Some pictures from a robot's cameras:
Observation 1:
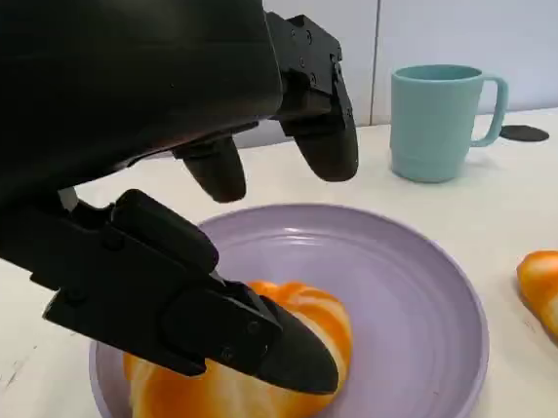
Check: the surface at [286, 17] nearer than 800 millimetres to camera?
Yes

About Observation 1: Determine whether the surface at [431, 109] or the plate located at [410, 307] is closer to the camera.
The plate located at [410, 307]

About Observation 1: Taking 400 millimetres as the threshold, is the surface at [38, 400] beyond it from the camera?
No

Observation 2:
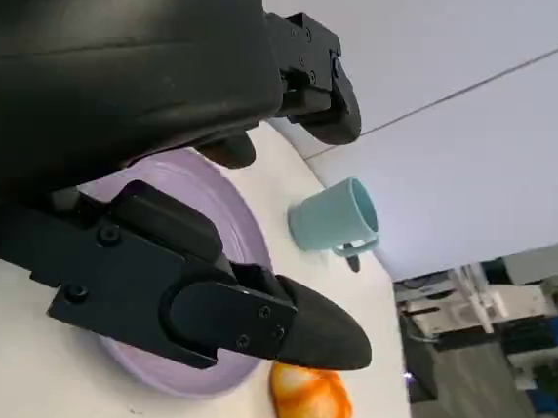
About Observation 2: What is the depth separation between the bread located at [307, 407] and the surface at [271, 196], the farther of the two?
Around 170 millimetres

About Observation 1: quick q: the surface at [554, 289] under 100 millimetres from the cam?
No

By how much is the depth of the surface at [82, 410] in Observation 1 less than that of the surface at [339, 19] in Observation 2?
276 millimetres

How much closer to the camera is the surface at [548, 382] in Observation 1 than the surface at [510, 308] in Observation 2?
2959 millimetres

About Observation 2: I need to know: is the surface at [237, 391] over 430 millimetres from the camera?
No

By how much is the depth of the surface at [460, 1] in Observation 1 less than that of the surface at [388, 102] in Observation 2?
90 millimetres

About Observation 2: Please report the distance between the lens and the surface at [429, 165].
Around 596 millimetres

